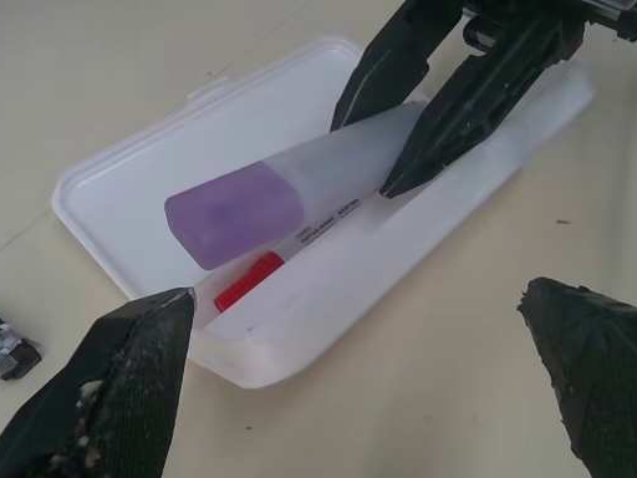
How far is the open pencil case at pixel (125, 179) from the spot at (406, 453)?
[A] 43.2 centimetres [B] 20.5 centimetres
[B] 20.5 centimetres
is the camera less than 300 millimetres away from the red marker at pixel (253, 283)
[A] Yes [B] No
[A] Yes
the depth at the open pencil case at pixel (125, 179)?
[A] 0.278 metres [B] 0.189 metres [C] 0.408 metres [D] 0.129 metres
[A] 0.278 metres
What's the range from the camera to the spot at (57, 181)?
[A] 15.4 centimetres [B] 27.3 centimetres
[B] 27.3 centimetres
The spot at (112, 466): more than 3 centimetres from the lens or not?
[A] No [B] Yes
[B] Yes
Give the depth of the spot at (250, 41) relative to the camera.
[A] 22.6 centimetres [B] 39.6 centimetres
[B] 39.6 centimetres
